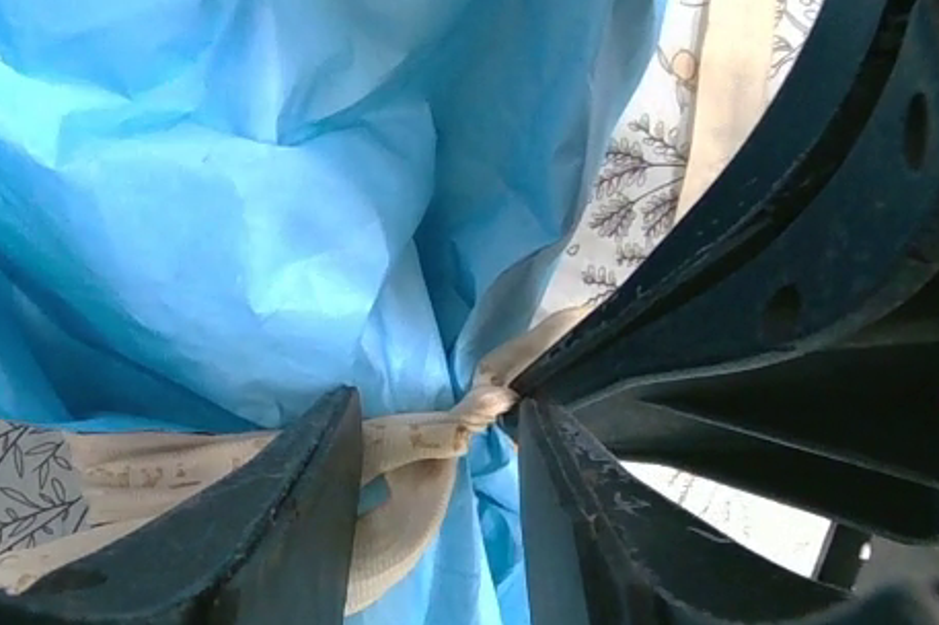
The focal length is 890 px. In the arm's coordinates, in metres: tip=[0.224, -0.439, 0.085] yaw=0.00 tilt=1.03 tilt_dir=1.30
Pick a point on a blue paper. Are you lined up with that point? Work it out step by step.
Blue paper: pixel (99, 107)
Spot straight below the gripper: (430, 424)
Offset right in the image ≈ -0.055 m
Offset up in the image ≈ 0.047 m
Image right, in the arm's axes = (cos(yaw), sin(yaw)) = (cos(0.00), sin(0.00)) = (1.000, 0.000)
Image up, in the arm's axes = (-sin(yaw), cos(yaw)) = (0.000, 1.000)
Move = offset right × image right + offset up × image up = -0.055 × (1.000, 0.000) + 0.047 × (0.000, 1.000) = (-0.055, 0.047) m
New position = tip + move = (0.224, -0.439) + (-0.055, 0.047) = (0.169, -0.392) m
Distance to move = √((-0.055)² + 0.047²) = 0.072 m
Lined up (within 0.02 m)? 0.072 ≥ 0.02, so no
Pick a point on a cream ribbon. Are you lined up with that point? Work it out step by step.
Cream ribbon: pixel (148, 469)
Spot straight below the gripper: (430, 424)
Offset right in the image ≈ -0.044 m
Offset up in the image ≈ -0.008 m
Image right, in the arm's axes = (cos(yaw), sin(yaw)) = (cos(0.00), sin(0.00)) = (1.000, 0.000)
Image up, in the arm's axes = (-sin(yaw), cos(yaw)) = (0.000, 1.000)
Move = offset right × image right + offset up × image up = -0.044 × (1.000, 0.000) + (-0.008) × (0.000, 1.000) = (-0.044, -0.008) m
New position = tip + move = (0.224, -0.439) + (-0.044, -0.008) = (0.180, -0.447) m
Distance to move = √((-0.044)² + (-0.008)²) = 0.045 m
Lined up (within 0.02 m)? 0.045 ≥ 0.02, so no
